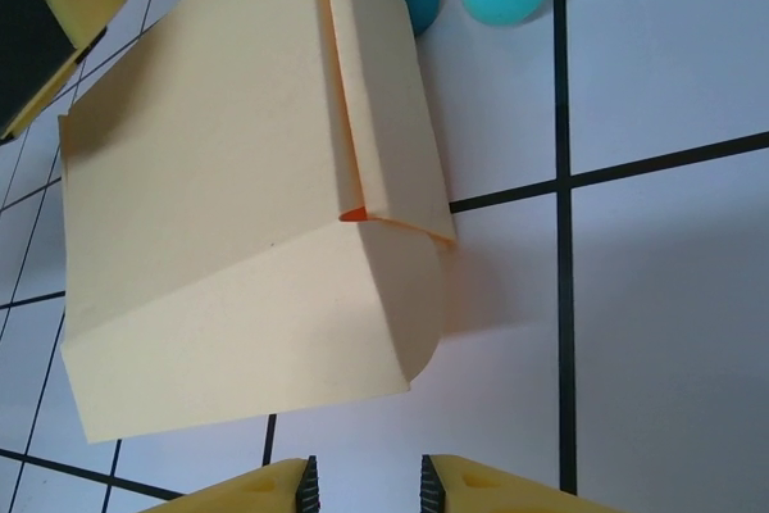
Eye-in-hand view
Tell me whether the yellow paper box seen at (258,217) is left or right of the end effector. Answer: Left
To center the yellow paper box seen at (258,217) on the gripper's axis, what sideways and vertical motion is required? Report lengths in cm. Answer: Left 2.8 cm; up 3.2 cm
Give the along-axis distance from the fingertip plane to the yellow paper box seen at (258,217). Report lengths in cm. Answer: Around 5.8 cm
